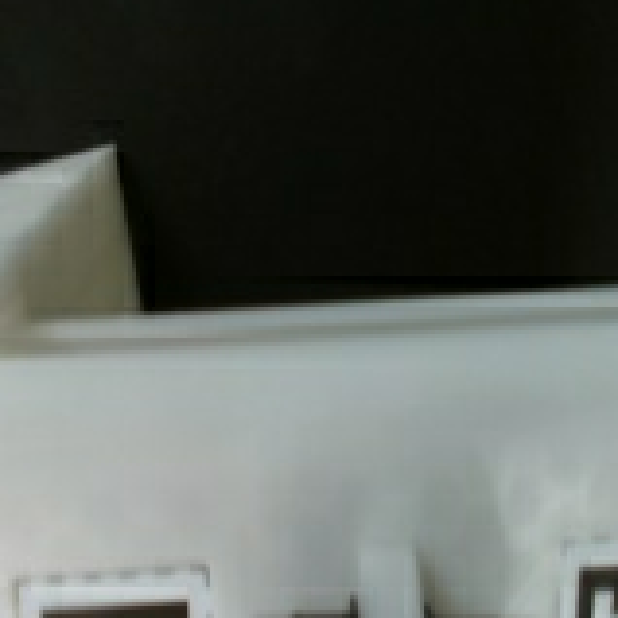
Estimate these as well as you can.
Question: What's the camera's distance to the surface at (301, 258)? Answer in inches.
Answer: Somewhere near 5.4 inches.

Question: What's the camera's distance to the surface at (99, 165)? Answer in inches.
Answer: Somewhere near 5.0 inches.

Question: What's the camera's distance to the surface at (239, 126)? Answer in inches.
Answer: Somewhere near 5.2 inches.

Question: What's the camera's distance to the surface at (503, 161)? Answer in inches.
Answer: Somewhere near 5.2 inches.

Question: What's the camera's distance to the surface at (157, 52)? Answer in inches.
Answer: Somewhere near 5.1 inches.

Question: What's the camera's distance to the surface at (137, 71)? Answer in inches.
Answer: Somewhere near 5.1 inches.

